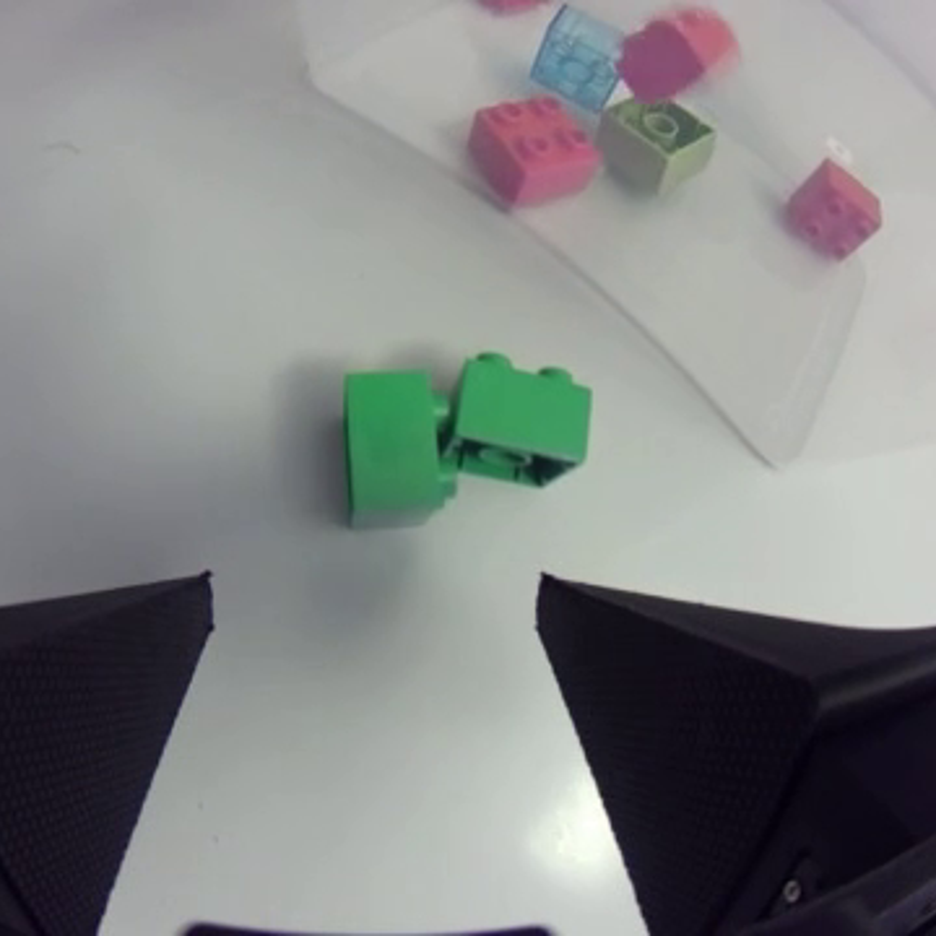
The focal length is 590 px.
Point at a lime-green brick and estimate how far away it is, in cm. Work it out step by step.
Position in the image: (401, 482)
Endpoints: (346, 451), (439, 446)
Span in pixels = √((439 − 346)² + (451 − 446)²) = 93 px
Actual span ≈ 2.0 cm
Distance from the camera = focal length × actual span / span in pixels = 590 × 2.0 / 93 = 12.7 cm
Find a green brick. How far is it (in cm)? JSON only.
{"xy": [518, 443], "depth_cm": 12.9}
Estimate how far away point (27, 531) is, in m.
0.145
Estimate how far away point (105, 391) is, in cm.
15.9
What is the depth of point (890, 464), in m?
0.171
